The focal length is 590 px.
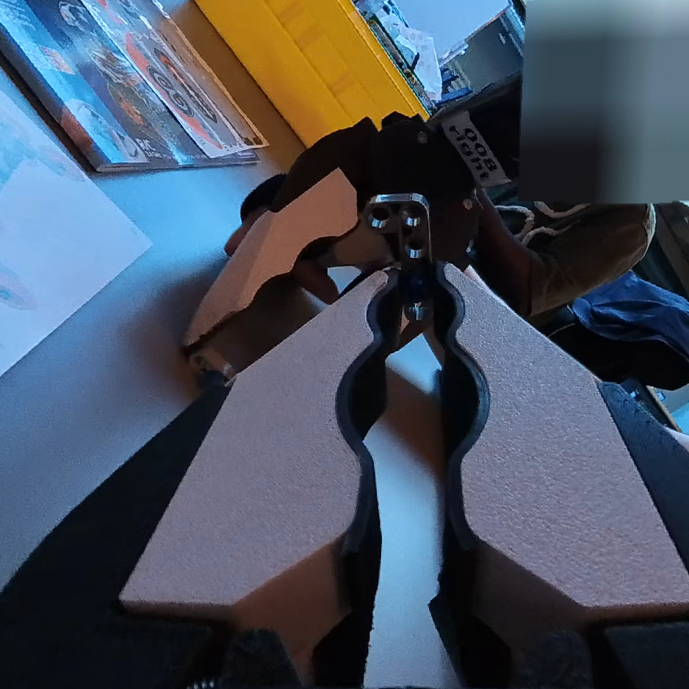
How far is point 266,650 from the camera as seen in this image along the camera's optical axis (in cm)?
6.2

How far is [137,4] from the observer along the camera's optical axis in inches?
15.60

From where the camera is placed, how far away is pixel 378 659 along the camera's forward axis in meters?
0.224

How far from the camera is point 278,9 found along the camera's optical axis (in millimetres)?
508

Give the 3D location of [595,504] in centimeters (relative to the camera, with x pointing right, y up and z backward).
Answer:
(3.3, -2.0, -7.2)

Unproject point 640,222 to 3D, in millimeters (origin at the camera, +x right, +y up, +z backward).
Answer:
(607, 250, -1111)

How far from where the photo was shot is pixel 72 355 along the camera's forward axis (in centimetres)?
19.1

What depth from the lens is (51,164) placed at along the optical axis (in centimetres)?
23.2

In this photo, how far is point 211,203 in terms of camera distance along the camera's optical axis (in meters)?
0.328

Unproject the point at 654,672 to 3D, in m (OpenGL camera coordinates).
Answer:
(0.031, -0.032, -0.055)

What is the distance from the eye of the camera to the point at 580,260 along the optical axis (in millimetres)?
1148

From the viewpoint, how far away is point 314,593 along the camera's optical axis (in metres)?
0.071
